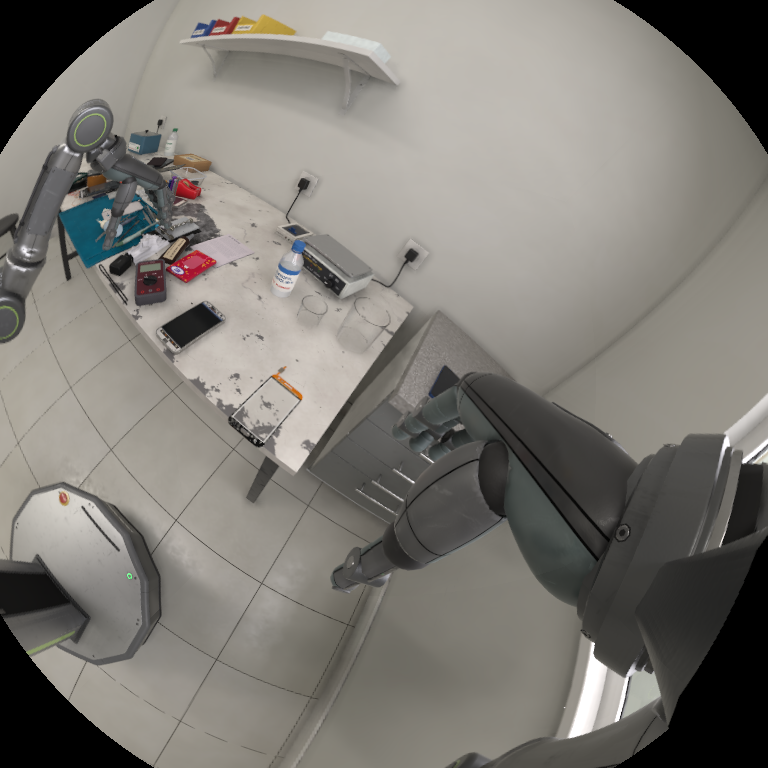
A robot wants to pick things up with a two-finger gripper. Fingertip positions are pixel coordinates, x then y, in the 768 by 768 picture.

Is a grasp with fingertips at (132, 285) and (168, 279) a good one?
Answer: Yes

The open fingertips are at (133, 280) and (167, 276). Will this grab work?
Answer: Yes

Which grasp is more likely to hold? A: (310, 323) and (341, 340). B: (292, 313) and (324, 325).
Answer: B

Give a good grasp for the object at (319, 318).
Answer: [[292, 310], [323, 327]]

